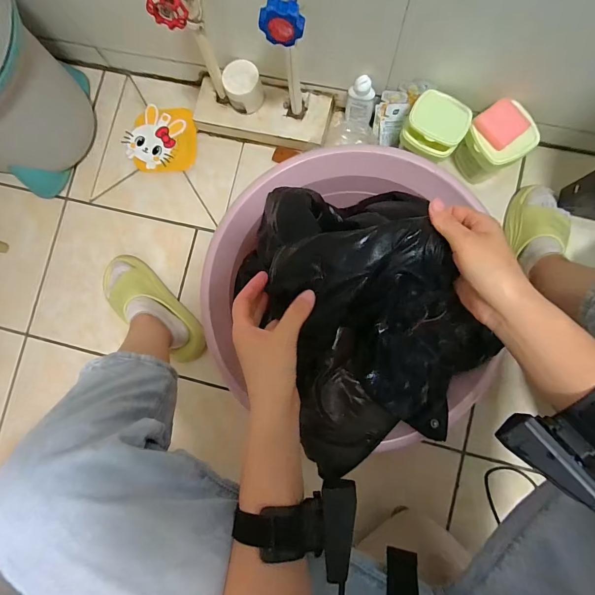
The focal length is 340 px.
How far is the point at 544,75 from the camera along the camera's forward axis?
0.56 metres

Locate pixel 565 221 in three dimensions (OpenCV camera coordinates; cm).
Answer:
(47.0, -13.3, 60.3)

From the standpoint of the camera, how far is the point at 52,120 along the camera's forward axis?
65.6cm

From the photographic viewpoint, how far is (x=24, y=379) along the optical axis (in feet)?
2.39

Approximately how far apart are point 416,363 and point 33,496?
14.65 inches

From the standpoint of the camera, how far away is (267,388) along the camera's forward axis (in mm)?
293

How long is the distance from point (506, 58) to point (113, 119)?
77.9 centimetres

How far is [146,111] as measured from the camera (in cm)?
76.2

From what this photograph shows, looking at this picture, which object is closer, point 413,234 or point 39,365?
point 413,234

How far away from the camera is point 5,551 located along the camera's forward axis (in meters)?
0.22

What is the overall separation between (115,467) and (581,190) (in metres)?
0.76

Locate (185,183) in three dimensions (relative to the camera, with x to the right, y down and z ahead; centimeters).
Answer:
(-24.0, -24.3, 73.4)

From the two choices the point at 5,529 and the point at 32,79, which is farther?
the point at 32,79

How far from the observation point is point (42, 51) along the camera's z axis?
0.60 meters

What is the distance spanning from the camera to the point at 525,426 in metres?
0.27

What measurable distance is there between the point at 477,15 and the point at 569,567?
2.301 ft

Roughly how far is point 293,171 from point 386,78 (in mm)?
259

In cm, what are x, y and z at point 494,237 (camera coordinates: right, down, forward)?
(17.2, -5.2, 29.9)

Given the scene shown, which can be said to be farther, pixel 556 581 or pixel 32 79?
pixel 32 79

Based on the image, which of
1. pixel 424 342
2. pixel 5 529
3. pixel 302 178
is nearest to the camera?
pixel 5 529

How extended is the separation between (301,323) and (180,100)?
69.4cm

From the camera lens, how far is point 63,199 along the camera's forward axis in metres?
0.75

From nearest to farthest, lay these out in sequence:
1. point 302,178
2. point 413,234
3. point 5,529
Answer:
1. point 5,529
2. point 413,234
3. point 302,178
